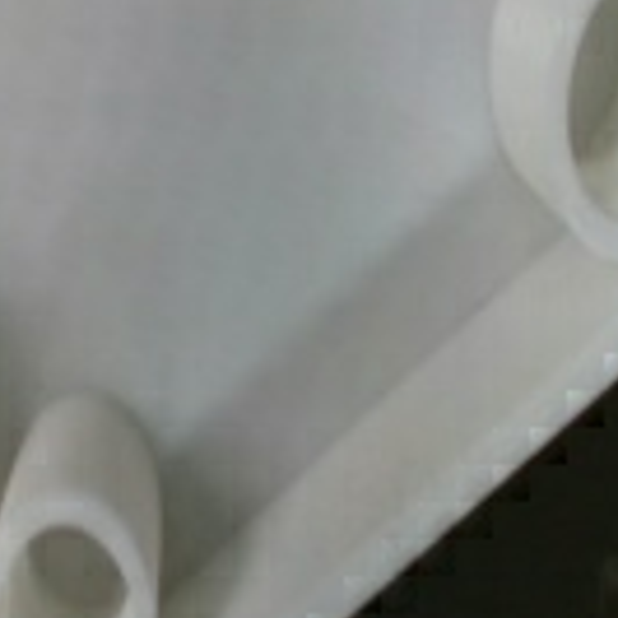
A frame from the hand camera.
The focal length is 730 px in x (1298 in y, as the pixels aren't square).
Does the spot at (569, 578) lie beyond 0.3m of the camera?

no

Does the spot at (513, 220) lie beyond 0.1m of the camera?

yes

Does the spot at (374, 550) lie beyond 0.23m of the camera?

no

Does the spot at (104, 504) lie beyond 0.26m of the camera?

no

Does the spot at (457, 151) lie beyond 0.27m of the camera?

no

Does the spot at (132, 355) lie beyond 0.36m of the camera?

no

